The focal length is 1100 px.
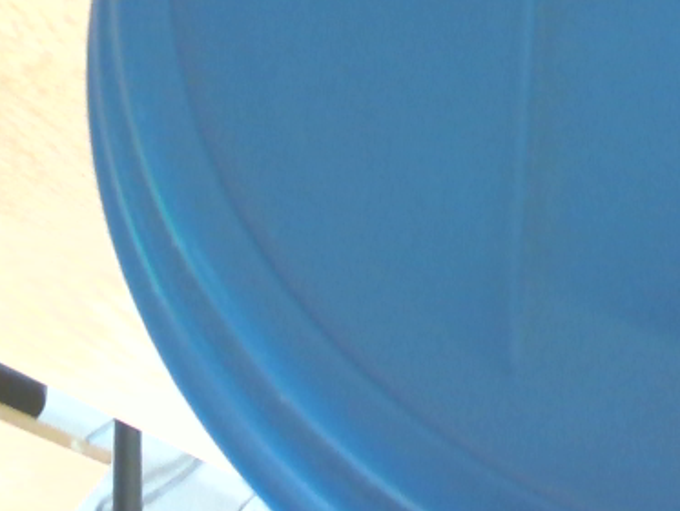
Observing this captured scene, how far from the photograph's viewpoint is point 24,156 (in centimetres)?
37.0

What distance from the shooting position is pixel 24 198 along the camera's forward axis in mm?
378

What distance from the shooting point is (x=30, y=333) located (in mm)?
405

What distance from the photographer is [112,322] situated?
1.336ft

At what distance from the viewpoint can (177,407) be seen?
1.413 ft

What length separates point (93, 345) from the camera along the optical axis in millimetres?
411

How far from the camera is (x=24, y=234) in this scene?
1.263 ft
